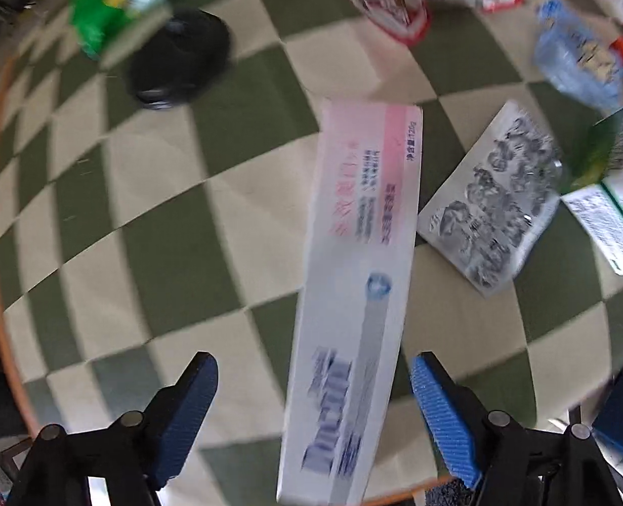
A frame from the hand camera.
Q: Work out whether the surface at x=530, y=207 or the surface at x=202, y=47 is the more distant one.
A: The surface at x=202, y=47
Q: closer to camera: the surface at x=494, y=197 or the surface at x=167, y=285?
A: The surface at x=494, y=197
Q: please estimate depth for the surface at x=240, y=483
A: 13.9 cm
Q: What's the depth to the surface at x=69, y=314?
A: 16.1 cm
